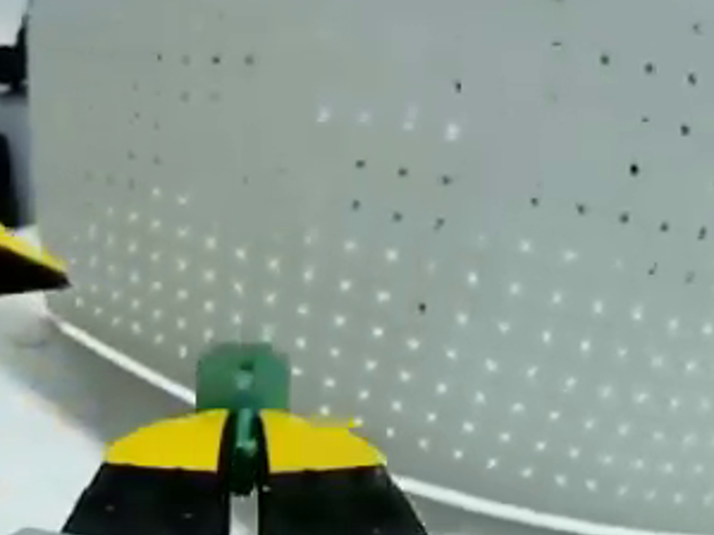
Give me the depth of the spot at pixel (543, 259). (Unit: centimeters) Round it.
It's roughly 27 cm from the lens.

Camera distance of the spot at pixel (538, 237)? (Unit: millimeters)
Depth: 269 mm.

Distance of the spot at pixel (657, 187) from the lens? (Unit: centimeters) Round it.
The spot at pixel (657, 187) sits about 24 cm away.

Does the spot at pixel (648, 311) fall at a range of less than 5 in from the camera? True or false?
false

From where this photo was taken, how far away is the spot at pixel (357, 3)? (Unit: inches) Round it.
It's roughly 10 in from the lens.

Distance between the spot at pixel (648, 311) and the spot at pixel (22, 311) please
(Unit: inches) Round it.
My estimate is 23 in.

